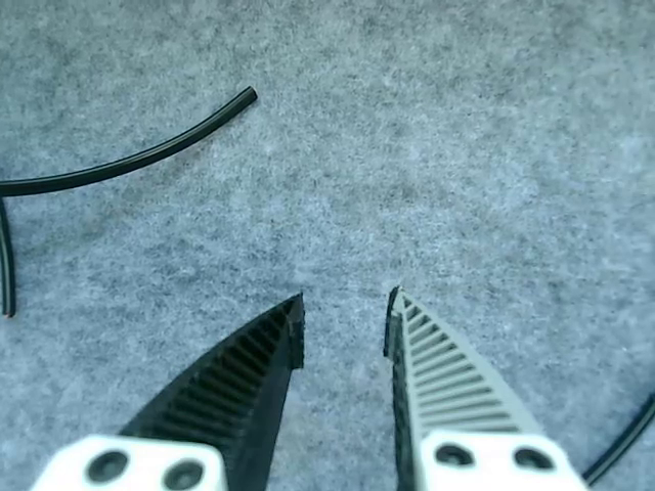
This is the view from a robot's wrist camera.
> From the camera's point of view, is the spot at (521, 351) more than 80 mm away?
Yes
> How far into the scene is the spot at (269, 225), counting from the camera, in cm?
14.8 cm
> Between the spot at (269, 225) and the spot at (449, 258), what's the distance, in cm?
5.8 cm
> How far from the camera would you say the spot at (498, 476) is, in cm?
6.9 cm
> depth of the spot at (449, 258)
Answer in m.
0.143 m
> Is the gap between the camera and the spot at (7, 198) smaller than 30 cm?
Yes
